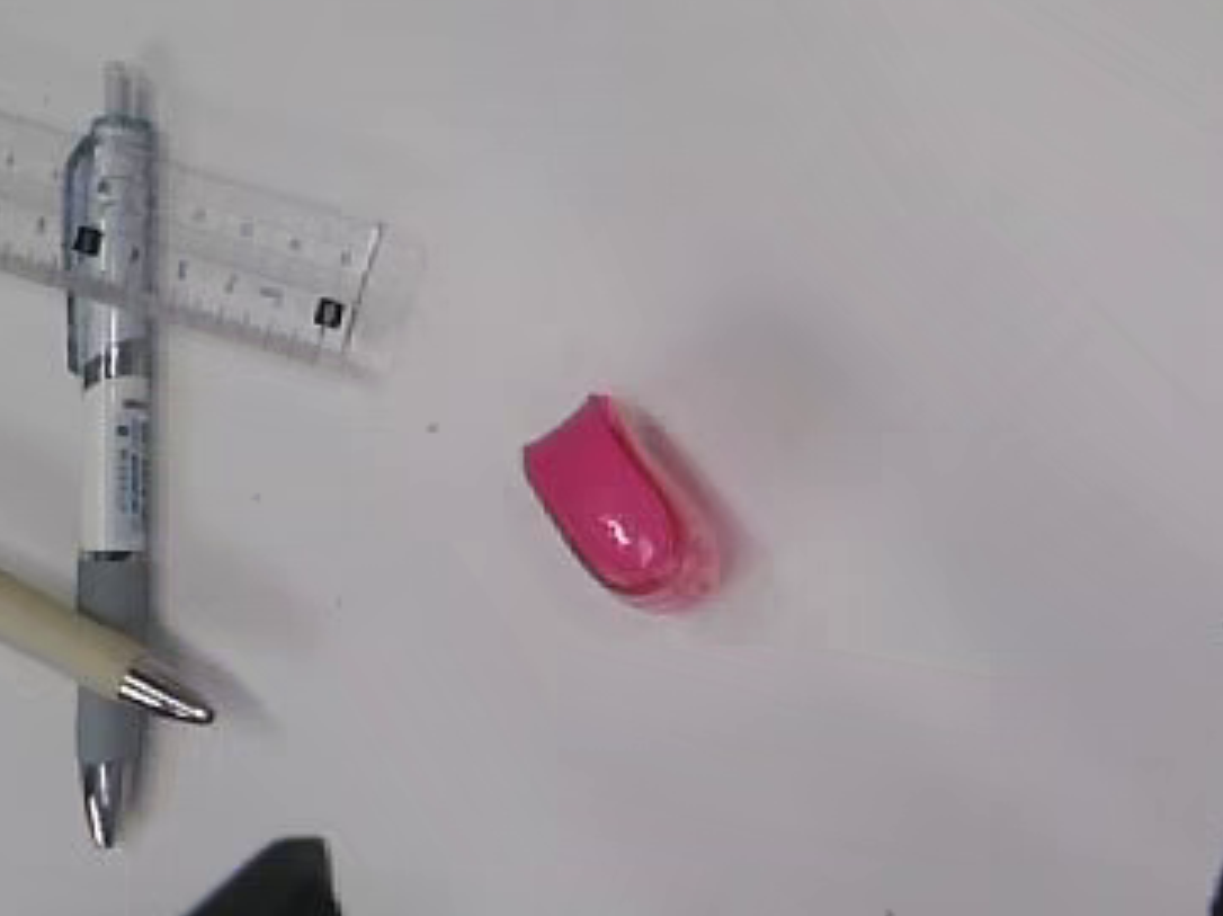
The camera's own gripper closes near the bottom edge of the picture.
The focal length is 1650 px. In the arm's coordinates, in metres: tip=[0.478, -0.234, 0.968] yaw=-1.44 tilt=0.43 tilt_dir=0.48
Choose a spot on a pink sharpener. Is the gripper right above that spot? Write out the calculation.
Pink sharpener: pixel (613, 501)
Spot straight below the gripper: (899, 647)
Error right in the picture ≈ -0.046 m
Error up in the picture ≈ 0.027 m
Picture right, in the arm's axes = (cos(yaw), sin(yaw)) = (cos(-1.44), sin(-1.44)) = (0.130, -0.991)
Picture up, in the arm's axes = (-sin(yaw), cos(yaw)) = (0.991, 0.130)
Move = error right × picture right + error up × picture up = -0.046 × (0.130, -0.991) + 0.027 × (0.991, 0.130) = (0.021, 0.049) m
New position = tip + move = (0.478, -0.234) + (0.021, 0.049) = (0.499, -0.185) m
Distance to move = √(0.021² + 0.049²) = 0.053 m
Lined up (within 0.02 m)? 0.053 ≥ 0.02, so no
